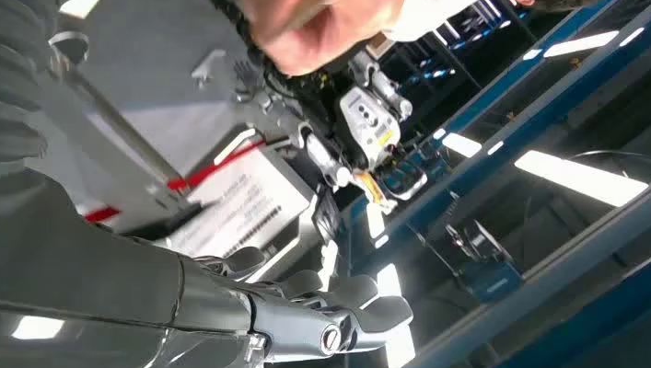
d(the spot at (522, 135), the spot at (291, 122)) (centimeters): 291
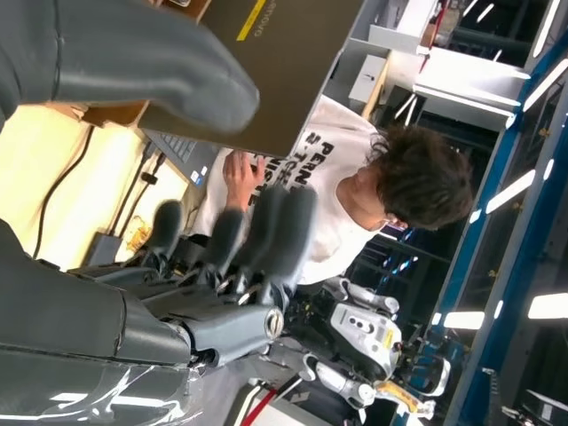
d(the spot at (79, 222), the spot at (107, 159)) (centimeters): 9
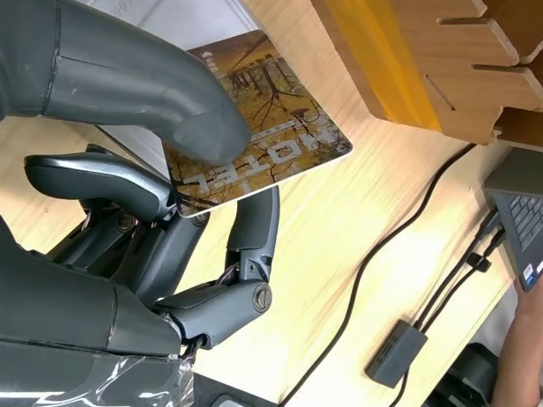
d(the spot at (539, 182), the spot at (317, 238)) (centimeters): 21
